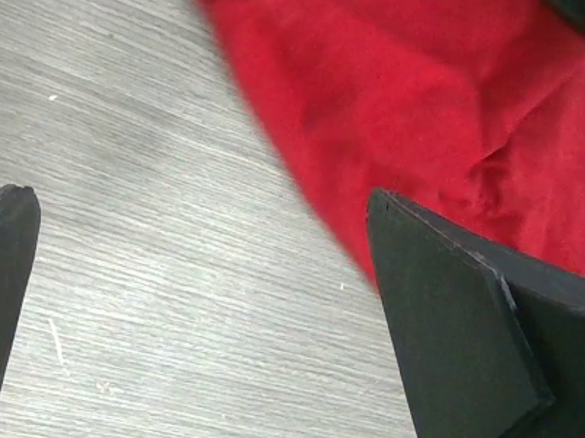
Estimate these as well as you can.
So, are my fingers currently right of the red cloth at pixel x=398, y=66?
Nope
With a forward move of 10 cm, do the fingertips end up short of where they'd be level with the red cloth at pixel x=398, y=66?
Yep
